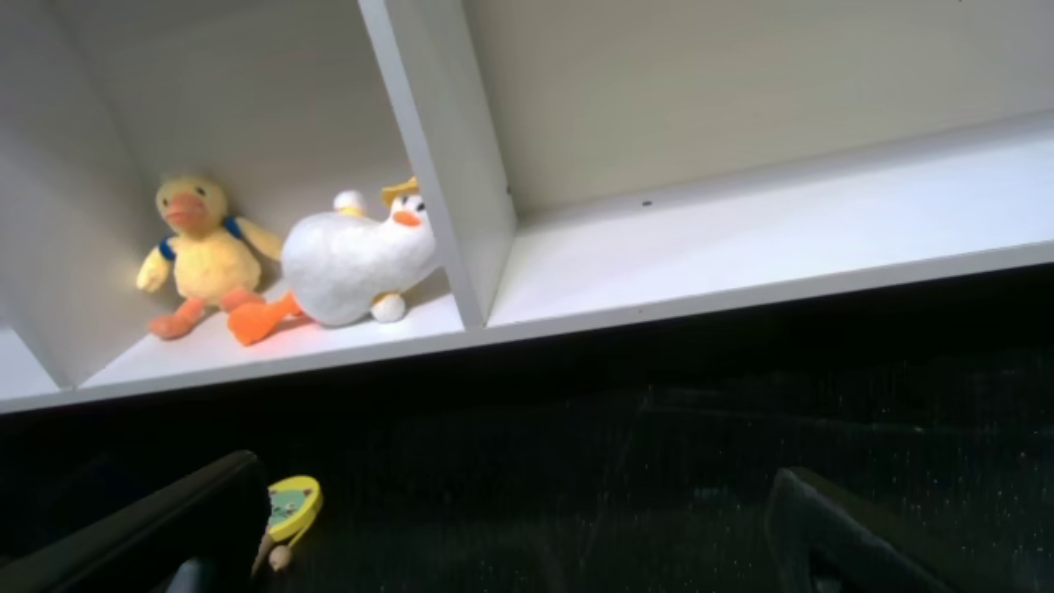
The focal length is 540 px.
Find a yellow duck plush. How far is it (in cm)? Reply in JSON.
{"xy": [206, 252], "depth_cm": 43.8}
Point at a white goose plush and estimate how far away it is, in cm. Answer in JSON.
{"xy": [356, 261], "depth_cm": 34.1}
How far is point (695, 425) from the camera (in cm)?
33.2
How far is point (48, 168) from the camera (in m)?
0.385
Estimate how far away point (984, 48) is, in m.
0.408
